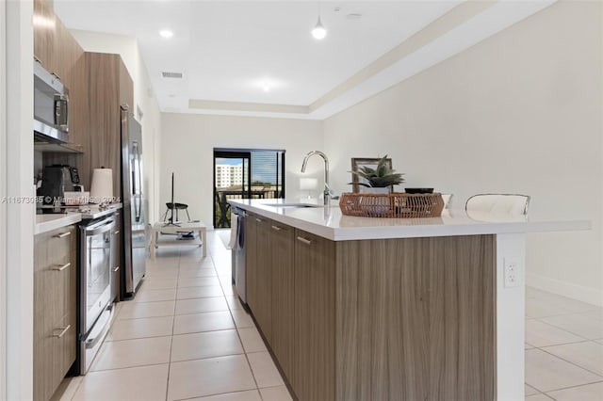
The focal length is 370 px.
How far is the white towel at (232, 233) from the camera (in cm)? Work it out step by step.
Opposite edges: (235, 214), (231, 250)
Physical span ≈ 31.0 cm
Span in the image = √((235 - 231)² + (250 - 214)²) = 36 px
Distance = focal length × physical span / span in the image = 370 × 31.0 / 36 = 318.6 cm
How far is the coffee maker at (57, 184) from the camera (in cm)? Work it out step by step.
Opposite edges: (37, 189), (83, 188)
Physical span ≈ 32.9 cm
Span in the image = √((83 - 37)² + (189 - 188)²) = 46 px
Distance = focal length × physical span / span in the image = 370 × 32.9 / 46 = 264.6 cm
